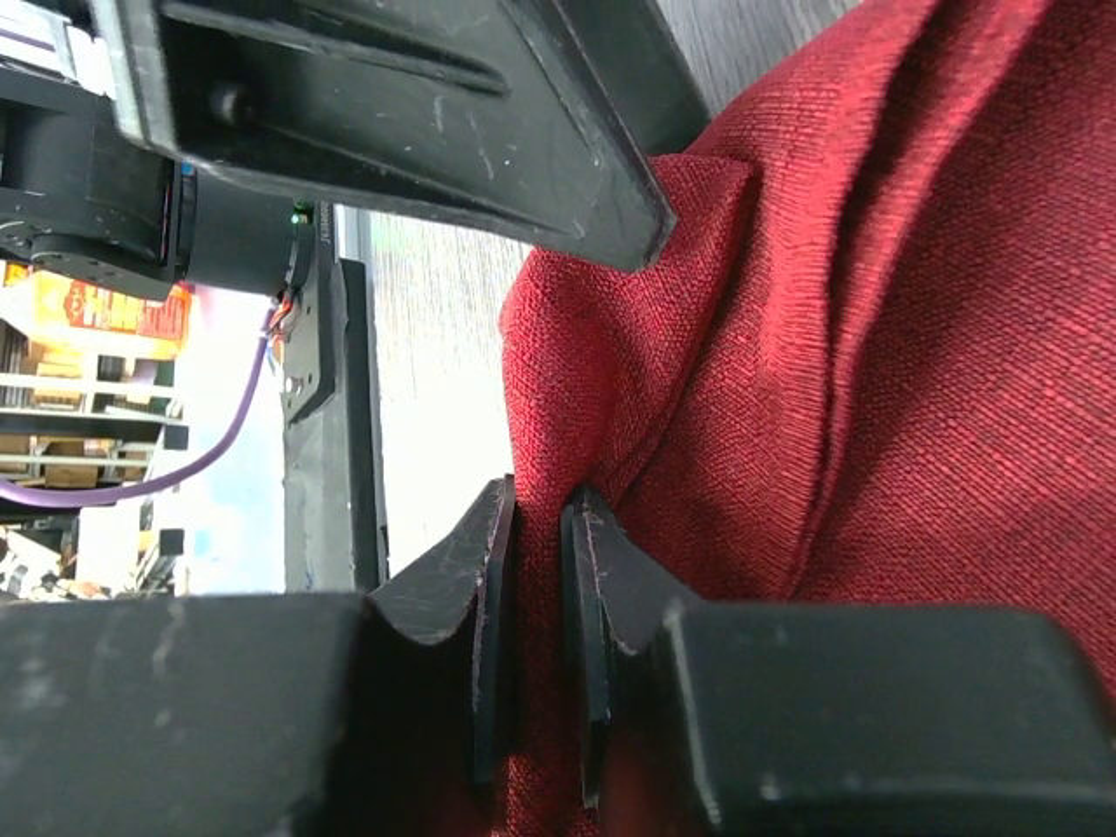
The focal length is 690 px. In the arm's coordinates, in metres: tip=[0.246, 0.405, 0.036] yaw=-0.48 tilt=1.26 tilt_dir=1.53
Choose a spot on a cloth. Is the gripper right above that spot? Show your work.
Cloth: pixel (846, 401)
Going straight down, the gripper lands at: (592, 502)
Offset right in the picture ≈ 0.064 m
Offset up in the picture ≈ 0.014 m
Picture right, in the arm's axes = (cos(yaw), sin(yaw)) = (cos(-0.48), sin(-0.48)) = (0.887, -0.462)
Picture up, in the arm's axes = (-sin(yaw), cos(yaw)) = (0.462, 0.887)
Move = offset right * picture right + offset up * picture up = 0.064 * (0.887, -0.462) + 0.014 * (0.462, 0.887) = (0.063, -0.017) m
New position = tip + move = (0.246, 0.405) + (0.063, -0.017) = (0.309, 0.388) m
Distance to move = sqrt(0.063^2 + (-0.017)^2) = 0.065 m
Lined up (within 0.02 m)? 0.065 >= 0.02, so no
